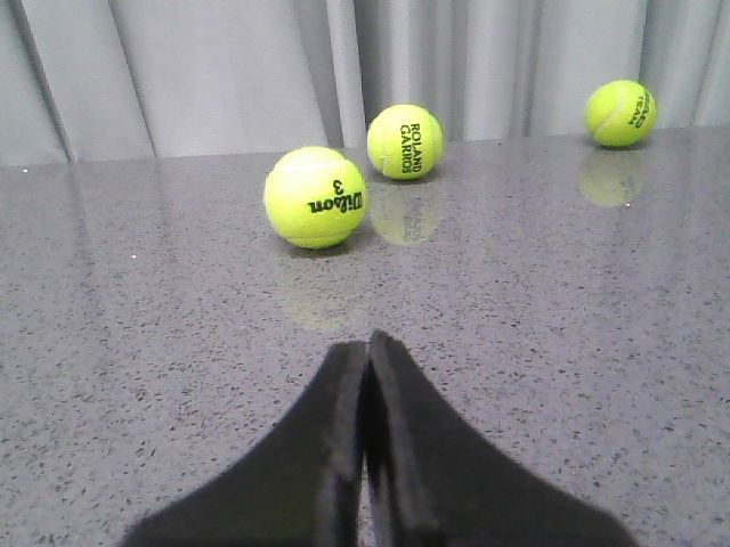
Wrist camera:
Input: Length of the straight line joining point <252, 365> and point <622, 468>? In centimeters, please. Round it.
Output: roughly 16 cm
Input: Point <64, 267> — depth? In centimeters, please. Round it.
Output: Roughly 38 cm.
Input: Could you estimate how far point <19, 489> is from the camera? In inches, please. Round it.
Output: I'd estimate 8 in.
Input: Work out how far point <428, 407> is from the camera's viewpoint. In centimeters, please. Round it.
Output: I'd say 8 cm.
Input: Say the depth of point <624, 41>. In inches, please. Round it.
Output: The camera is 24 in from point <624, 41>.
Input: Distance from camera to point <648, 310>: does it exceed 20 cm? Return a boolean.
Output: True
